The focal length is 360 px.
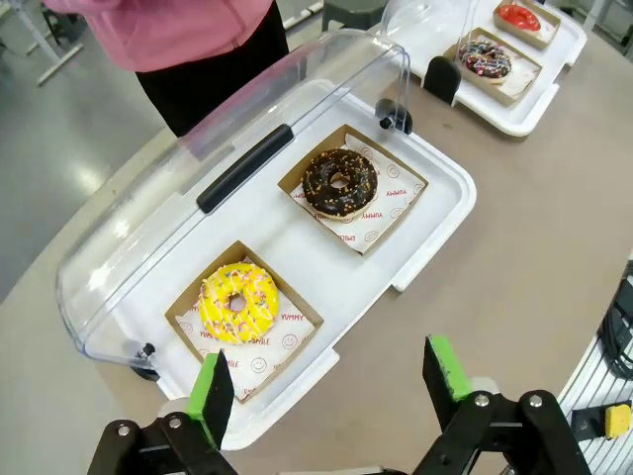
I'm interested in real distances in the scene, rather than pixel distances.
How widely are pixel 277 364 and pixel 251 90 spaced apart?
294mm

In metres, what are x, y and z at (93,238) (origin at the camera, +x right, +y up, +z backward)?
(-0.194, 0.003, -0.271)

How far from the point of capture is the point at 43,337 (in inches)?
52.79

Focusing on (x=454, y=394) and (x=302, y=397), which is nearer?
(x=454, y=394)

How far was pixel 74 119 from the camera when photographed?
182.8cm

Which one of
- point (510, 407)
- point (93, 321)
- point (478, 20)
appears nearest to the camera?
point (510, 407)

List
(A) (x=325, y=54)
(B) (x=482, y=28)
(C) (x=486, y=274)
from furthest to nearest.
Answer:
(B) (x=482, y=28) → (C) (x=486, y=274) → (A) (x=325, y=54)

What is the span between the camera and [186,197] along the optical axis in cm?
26.2

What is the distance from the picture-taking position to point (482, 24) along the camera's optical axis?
1.839ft

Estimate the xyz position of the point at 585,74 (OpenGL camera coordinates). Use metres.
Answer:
(0.538, 0.336, -0.514)

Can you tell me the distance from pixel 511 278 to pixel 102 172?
1904mm

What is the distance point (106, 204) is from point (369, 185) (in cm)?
158.8

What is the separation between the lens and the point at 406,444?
355mm

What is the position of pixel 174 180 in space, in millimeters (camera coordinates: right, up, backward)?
(-115, 50, -272)

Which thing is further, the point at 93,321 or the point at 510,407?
the point at 93,321

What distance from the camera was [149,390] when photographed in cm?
39.5

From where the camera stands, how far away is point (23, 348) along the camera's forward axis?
1.330 metres

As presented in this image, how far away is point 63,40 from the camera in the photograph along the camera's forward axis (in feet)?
7.271

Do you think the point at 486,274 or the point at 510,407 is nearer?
the point at 510,407

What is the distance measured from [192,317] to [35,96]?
9.352 ft

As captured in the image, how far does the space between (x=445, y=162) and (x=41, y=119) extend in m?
2.670

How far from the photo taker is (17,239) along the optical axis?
156.1cm

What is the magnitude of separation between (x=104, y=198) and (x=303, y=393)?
1649 millimetres
